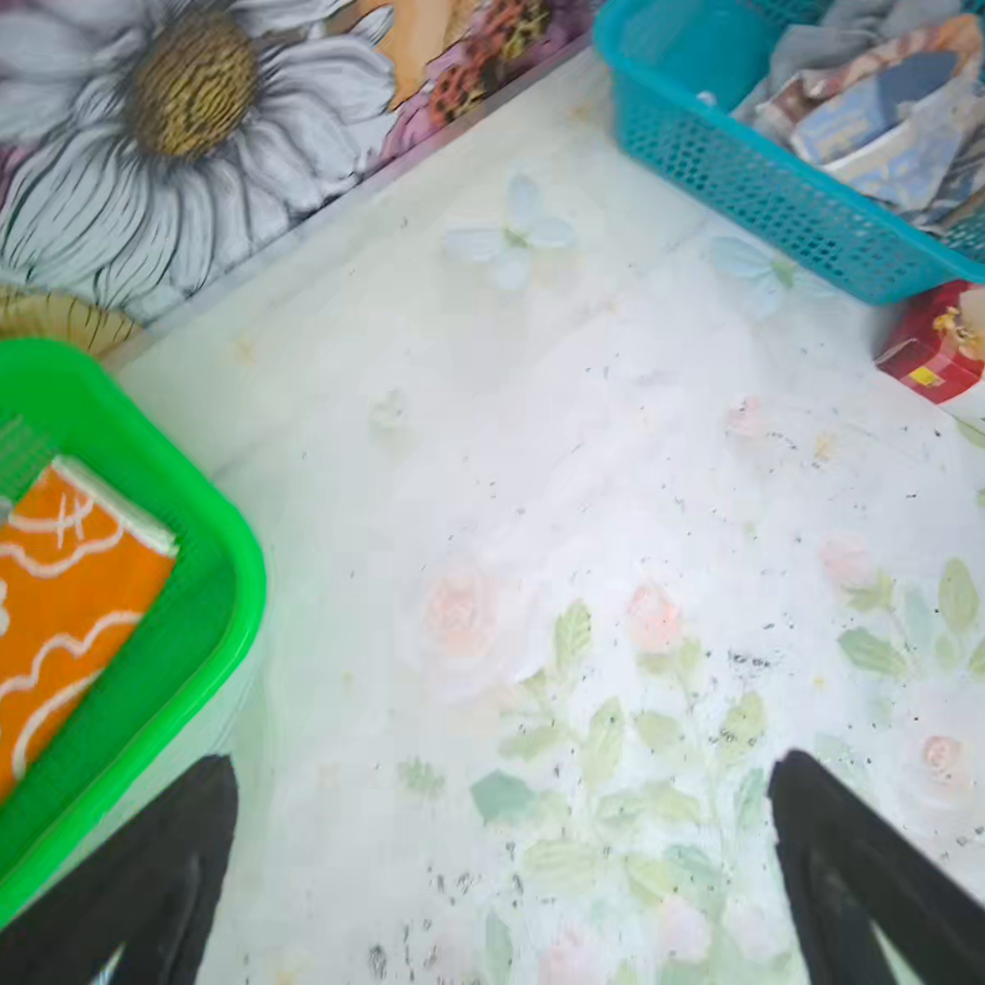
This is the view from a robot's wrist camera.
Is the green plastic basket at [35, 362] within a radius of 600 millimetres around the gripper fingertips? yes
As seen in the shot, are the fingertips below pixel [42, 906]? no
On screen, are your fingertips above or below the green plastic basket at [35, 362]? below
